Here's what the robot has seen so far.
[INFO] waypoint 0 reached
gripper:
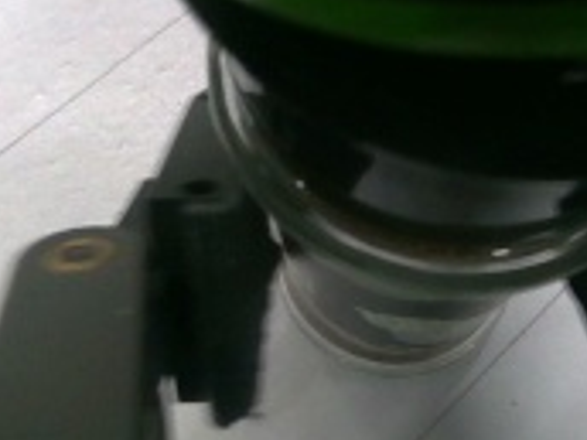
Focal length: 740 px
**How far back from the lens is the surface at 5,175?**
Somewhere near 14.8 cm.

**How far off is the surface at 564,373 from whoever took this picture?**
Roughly 12.9 cm.

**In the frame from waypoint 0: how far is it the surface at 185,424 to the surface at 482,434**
Around 5.2 cm.

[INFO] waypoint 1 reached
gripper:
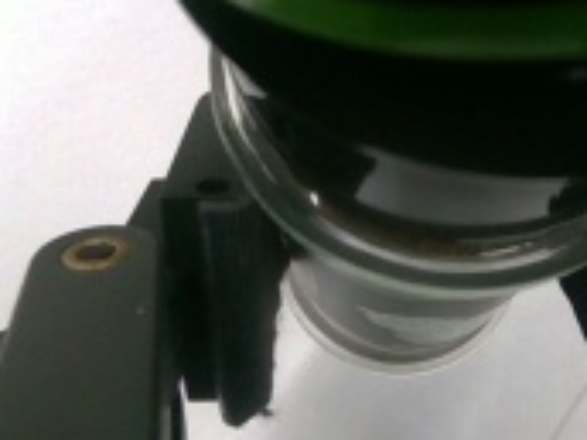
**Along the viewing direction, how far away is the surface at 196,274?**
The surface at 196,274 sits about 9.0 cm away.

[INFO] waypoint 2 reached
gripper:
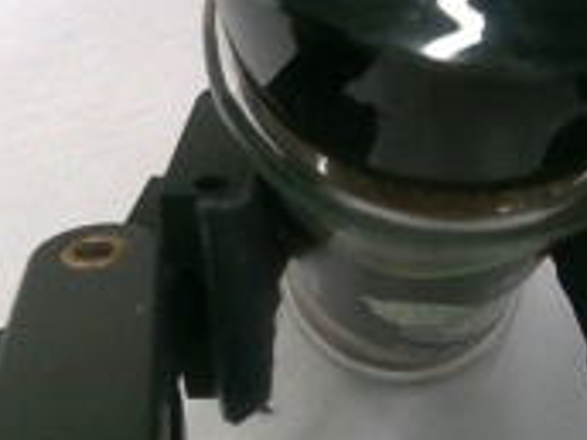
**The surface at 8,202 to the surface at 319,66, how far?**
It comes to 12.1 cm.

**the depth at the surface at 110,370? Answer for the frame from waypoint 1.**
Around 6.5 cm.

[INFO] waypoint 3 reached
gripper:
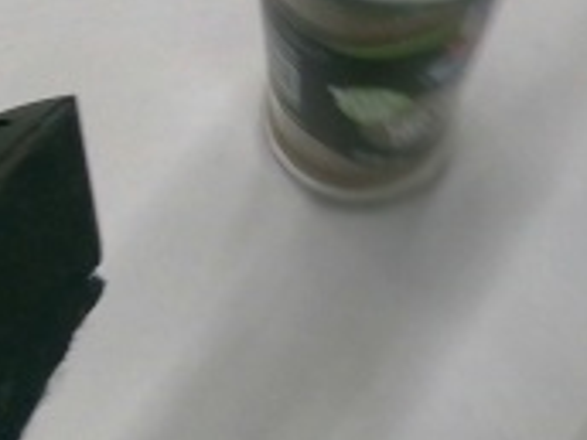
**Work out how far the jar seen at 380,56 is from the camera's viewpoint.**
Around 10.2 cm.

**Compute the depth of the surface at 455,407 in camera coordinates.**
Close to 14.5 cm.

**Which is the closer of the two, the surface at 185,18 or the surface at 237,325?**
Should be the surface at 237,325.

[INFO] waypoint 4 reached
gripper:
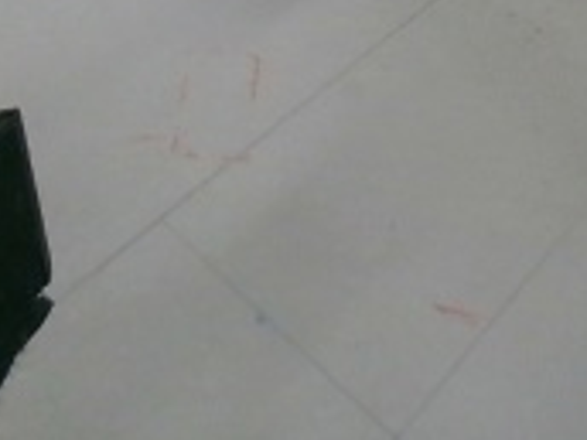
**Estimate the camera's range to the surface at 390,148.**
24.1 cm, roughly.

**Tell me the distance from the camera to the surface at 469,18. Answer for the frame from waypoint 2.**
Close to 3.1 cm.

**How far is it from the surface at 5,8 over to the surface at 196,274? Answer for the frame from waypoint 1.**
roughly 16.1 cm

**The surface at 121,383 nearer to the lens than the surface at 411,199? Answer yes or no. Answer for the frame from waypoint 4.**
yes

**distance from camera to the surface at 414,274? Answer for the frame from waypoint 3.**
Maybe 15.4 cm.

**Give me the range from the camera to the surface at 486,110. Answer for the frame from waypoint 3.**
About 16.5 cm from the camera.

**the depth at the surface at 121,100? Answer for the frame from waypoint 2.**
Maybe 15.2 cm.

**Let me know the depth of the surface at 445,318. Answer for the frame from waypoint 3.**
The surface at 445,318 sits about 15.0 cm away.

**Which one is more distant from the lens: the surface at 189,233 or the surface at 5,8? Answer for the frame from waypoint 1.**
The surface at 5,8, by depth.

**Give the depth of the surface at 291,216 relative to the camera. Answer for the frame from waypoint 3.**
15.9 cm, roughly.

